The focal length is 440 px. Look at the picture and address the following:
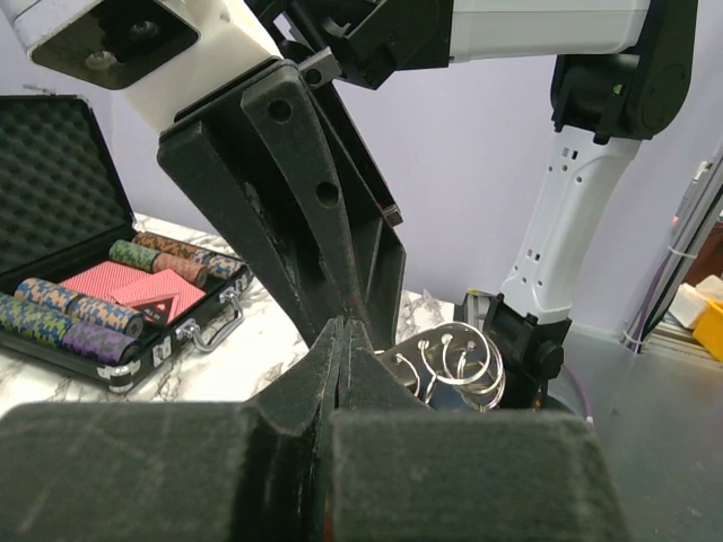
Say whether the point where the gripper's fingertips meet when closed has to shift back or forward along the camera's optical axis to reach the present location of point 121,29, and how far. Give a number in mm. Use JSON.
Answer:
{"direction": "back", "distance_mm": 18}

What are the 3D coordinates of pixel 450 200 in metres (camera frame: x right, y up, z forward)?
(0.149, 0.133, 0.773)

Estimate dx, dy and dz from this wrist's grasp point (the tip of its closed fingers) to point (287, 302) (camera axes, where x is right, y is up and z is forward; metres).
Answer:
(-0.023, 0.009, 0.020)

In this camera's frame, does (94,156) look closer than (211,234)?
Yes

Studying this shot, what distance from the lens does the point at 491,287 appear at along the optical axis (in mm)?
829

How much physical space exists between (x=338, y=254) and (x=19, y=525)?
13.7cm

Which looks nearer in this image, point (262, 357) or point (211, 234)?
point (262, 357)

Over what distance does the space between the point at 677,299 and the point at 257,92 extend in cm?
102.2

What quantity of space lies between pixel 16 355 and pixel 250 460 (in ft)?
1.851

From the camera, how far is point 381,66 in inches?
9.14

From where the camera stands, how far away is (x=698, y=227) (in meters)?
0.676

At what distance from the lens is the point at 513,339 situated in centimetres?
48.1

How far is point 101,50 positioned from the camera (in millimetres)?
133

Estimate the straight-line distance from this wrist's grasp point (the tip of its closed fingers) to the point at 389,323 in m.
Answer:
0.044

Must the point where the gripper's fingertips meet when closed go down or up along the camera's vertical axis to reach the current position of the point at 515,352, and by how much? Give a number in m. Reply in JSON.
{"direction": "down", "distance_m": 0.064}

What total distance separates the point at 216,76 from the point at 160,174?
0.804 metres

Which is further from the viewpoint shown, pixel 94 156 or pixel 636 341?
pixel 636 341

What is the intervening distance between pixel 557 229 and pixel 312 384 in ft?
1.268

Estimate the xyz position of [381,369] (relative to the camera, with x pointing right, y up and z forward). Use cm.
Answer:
(0.4, -2.1, 10.1)

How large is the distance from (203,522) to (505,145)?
0.762 m

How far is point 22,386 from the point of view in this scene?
0.434 m

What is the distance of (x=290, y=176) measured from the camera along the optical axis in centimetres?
15.7

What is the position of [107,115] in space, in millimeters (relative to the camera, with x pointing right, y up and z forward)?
(-484, 303, 826)

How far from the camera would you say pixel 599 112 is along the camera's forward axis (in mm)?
368

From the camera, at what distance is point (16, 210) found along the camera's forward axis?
54.7 centimetres

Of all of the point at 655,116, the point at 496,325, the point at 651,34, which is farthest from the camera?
the point at 496,325

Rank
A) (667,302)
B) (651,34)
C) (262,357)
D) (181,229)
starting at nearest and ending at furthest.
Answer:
(651,34)
(262,357)
(667,302)
(181,229)
